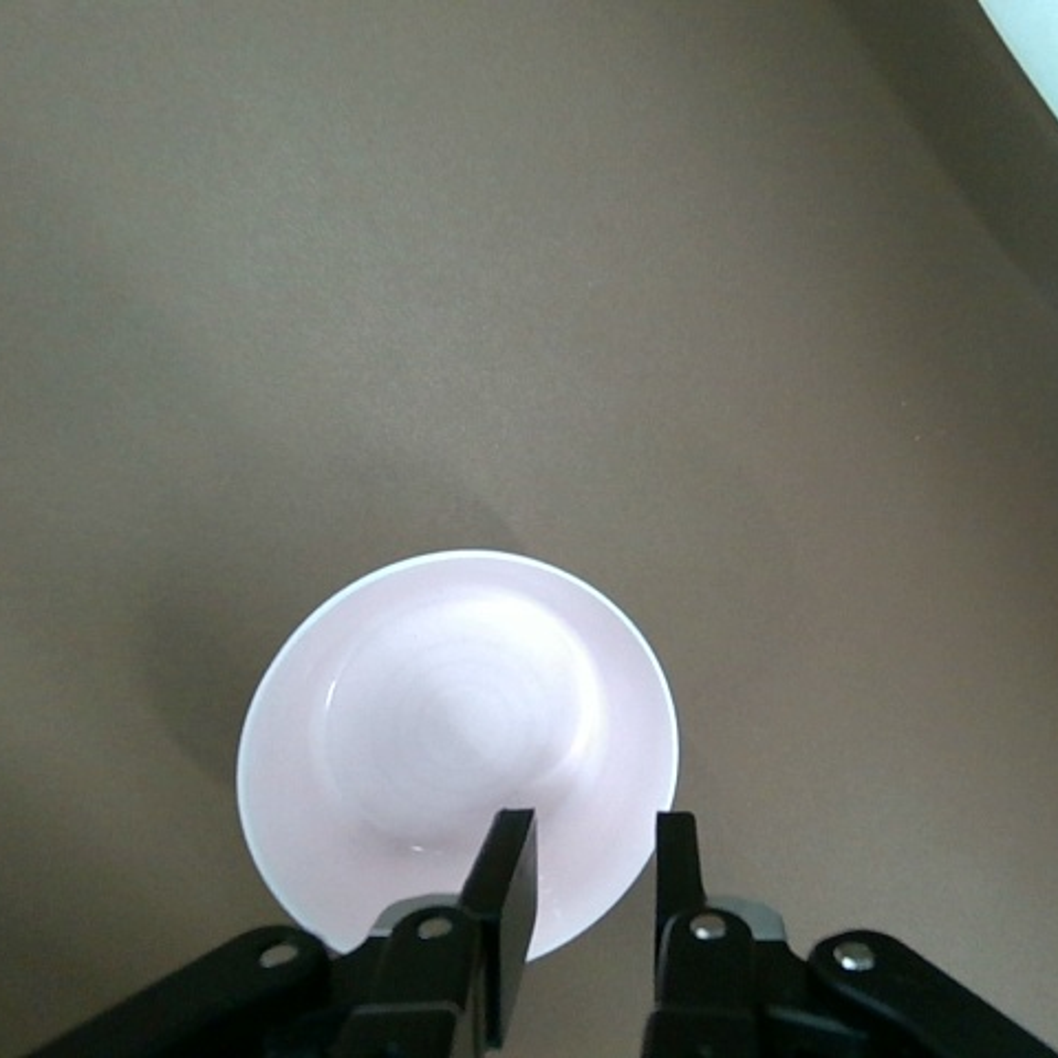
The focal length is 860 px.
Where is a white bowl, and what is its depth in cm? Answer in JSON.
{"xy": [468, 684], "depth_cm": 27.9}
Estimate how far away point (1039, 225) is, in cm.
33.7
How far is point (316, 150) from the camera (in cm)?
26.8
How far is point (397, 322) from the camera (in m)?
0.28
